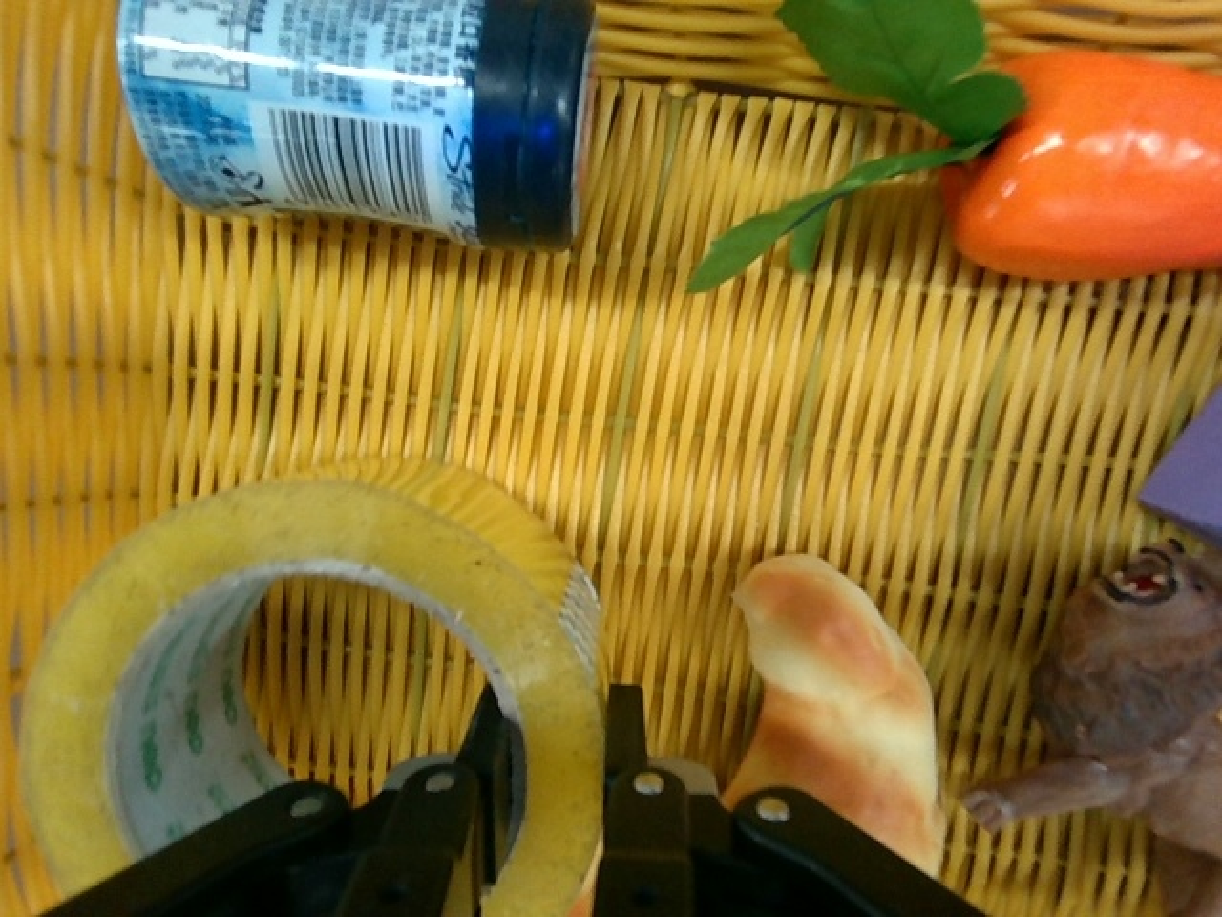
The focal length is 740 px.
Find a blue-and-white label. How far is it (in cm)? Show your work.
Position in the image: (325, 106)
Edge pixels: (130, 109), (469, 121)
Span in pixels = √((469 − 130)² + (121 − 109)²) = 339 px
True span ≈ 5.9 cm
Depth = focal length × true span ÷ span in pixels = 740 × 5.9 ÷ 339 = 12.9 cm
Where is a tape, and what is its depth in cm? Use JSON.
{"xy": [142, 746], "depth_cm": 14.2}
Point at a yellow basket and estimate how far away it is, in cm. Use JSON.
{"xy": [927, 421], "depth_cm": 18.2}
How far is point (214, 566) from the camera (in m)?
0.128
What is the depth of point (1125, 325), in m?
0.173
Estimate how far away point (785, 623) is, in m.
0.166
